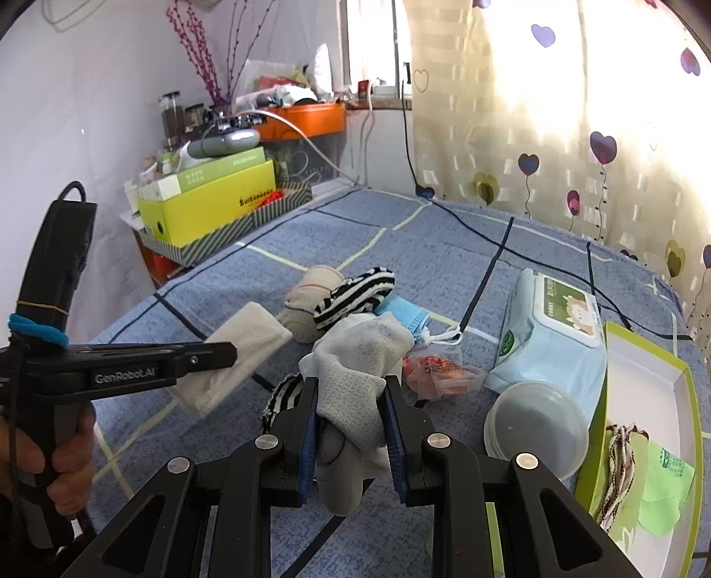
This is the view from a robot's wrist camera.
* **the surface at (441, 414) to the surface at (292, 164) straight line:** 0.662 m.
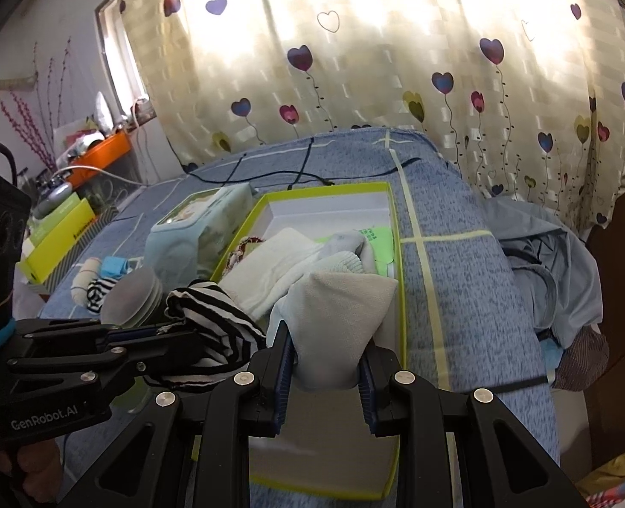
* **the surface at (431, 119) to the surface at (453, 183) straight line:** 0.274 m.
